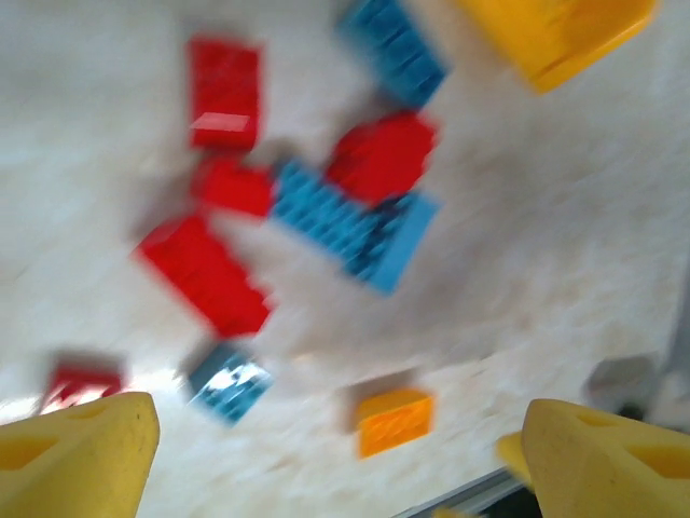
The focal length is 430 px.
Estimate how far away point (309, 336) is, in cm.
26.6
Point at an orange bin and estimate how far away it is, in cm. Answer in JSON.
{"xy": [561, 38], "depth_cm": 26.0}
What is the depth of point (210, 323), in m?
0.211
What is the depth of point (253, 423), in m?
0.258
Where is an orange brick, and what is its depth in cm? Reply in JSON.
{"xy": [395, 420], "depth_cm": 29.2}
